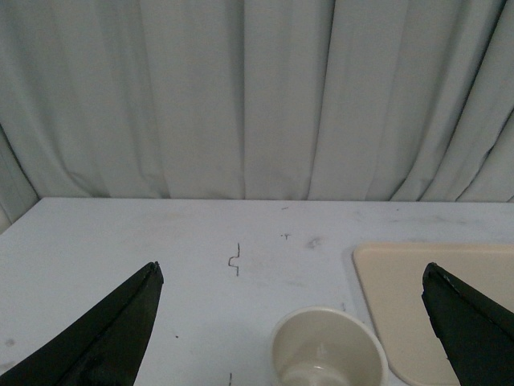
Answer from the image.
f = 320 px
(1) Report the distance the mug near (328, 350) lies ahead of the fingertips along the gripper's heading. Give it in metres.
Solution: 0.120 metres.
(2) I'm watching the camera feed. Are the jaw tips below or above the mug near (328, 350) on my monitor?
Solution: Above.
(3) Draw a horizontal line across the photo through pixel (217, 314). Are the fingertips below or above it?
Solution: Above.
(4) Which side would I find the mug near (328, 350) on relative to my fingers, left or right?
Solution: Right.
